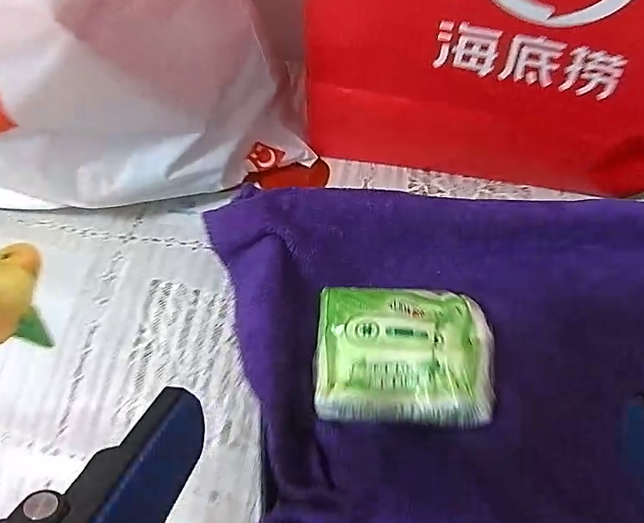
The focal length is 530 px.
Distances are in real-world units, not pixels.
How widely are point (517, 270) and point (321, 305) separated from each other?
0.105 m

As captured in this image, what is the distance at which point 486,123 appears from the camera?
27.0cm

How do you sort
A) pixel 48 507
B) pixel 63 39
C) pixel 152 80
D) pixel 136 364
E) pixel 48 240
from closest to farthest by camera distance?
pixel 48 507, pixel 63 39, pixel 152 80, pixel 136 364, pixel 48 240

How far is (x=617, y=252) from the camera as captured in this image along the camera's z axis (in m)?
0.259

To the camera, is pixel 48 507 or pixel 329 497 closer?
pixel 48 507

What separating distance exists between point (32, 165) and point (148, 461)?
191 millimetres

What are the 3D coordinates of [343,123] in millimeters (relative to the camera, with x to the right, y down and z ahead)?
(11, -78, 295)

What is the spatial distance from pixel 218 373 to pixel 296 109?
164mm

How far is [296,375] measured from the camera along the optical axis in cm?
20.9

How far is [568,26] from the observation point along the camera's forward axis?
0.692ft

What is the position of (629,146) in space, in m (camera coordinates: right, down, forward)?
(0.173, -0.066, 0.259)

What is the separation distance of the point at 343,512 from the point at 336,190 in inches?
5.62

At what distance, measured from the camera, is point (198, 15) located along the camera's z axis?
0.219m

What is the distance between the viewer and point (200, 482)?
20.7 centimetres

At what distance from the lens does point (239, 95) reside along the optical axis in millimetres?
268

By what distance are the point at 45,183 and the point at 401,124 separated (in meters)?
0.193

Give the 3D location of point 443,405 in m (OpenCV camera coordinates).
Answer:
(0.047, 0.058, 0.202)

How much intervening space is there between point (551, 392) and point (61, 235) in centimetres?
27.1

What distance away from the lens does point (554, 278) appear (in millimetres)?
261

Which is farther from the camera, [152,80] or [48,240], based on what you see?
[48,240]

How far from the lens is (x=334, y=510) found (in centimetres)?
18.3

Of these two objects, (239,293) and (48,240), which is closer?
(239,293)

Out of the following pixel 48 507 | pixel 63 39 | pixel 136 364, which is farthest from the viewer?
pixel 136 364
